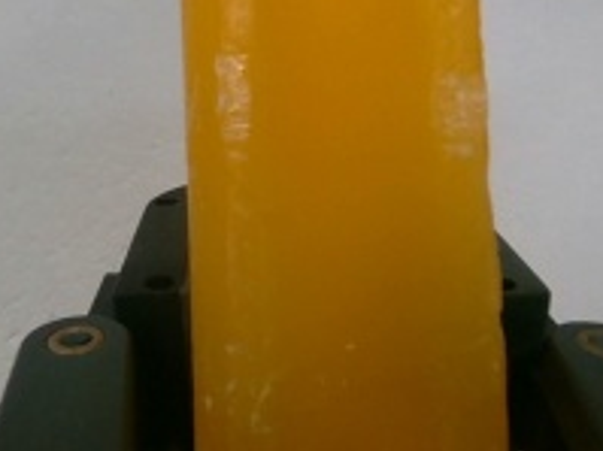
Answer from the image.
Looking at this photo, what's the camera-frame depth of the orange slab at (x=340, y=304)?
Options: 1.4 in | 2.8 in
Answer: 2.8 in
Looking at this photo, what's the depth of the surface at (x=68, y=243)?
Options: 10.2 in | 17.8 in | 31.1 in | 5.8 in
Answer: 5.8 in
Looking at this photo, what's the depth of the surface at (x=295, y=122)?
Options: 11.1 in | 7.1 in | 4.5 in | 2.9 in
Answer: 2.9 in
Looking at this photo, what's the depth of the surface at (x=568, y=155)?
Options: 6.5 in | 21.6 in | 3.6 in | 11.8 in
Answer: 6.5 in
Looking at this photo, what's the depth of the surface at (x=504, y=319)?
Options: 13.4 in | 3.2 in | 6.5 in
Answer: 3.2 in
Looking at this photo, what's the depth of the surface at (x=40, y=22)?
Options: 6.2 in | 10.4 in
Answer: 6.2 in
